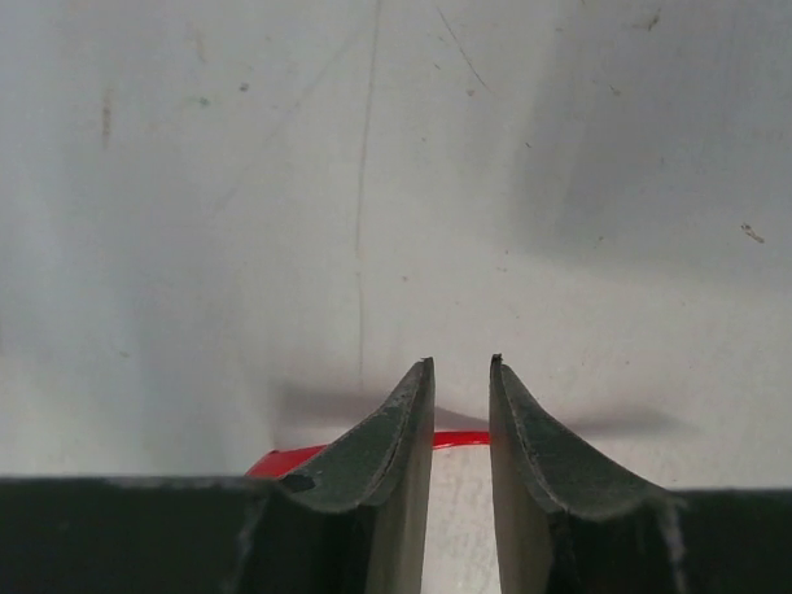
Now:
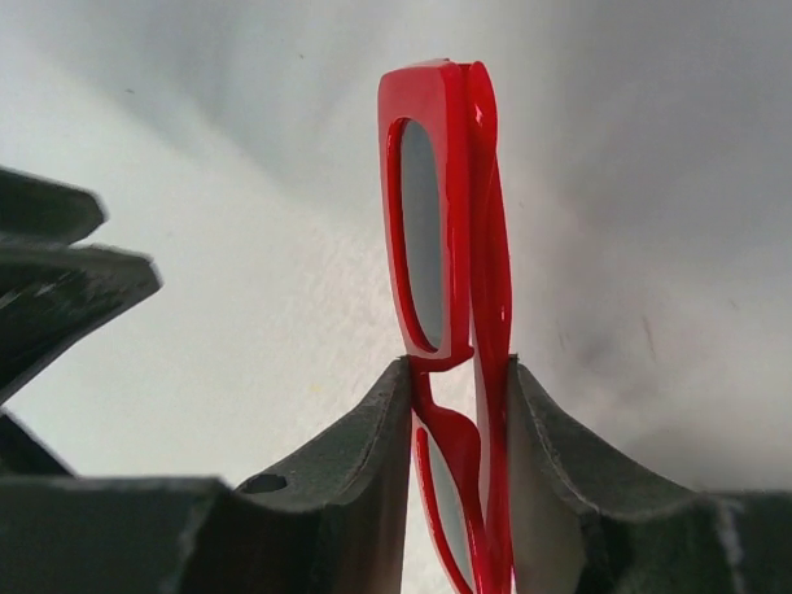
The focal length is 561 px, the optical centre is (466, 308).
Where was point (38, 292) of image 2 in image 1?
out of view
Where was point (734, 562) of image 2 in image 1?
on the gripper
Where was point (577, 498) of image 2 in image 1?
on the gripper
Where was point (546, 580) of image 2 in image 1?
on the gripper
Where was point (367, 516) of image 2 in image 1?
on the gripper
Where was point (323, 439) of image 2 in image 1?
on the gripper
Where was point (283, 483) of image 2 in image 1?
on the gripper
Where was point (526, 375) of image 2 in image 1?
on the gripper
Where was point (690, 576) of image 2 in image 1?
on the gripper
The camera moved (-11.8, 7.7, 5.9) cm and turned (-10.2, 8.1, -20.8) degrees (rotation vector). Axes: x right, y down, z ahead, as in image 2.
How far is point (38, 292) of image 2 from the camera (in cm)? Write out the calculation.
In image 1: out of view, so can't triangulate
Depth ≈ 14.6 cm
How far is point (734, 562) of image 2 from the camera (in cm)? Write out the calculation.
In image 1: it moves with the camera, so can't triangulate
Depth ≈ 3.1 cm
